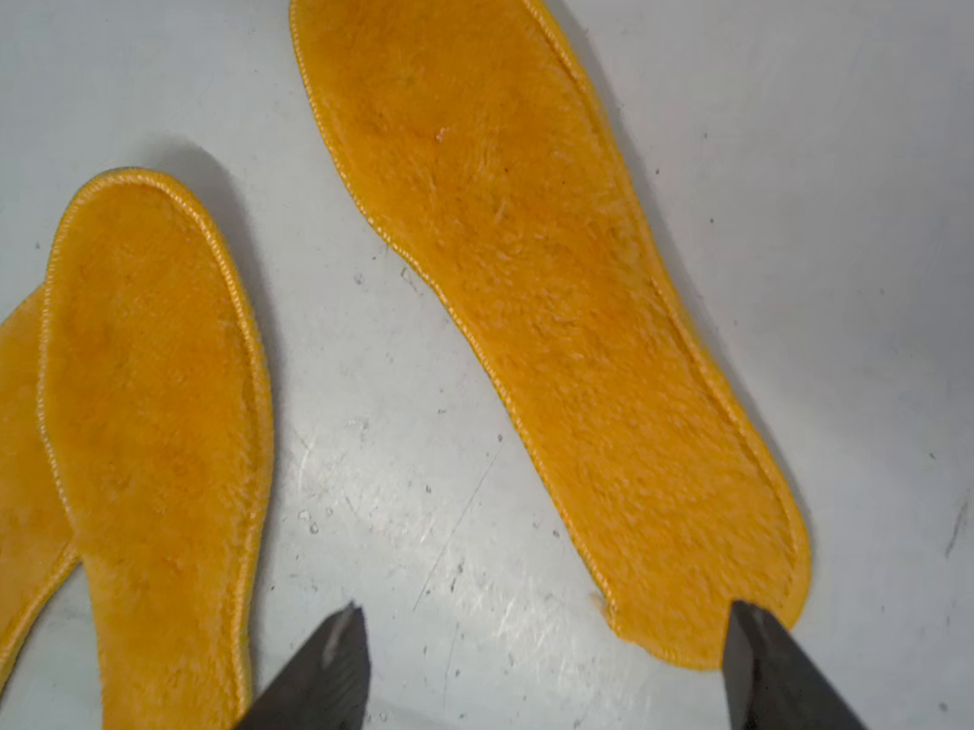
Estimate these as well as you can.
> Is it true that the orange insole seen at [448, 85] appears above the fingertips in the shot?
yes
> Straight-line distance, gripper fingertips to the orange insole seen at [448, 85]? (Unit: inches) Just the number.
5.7
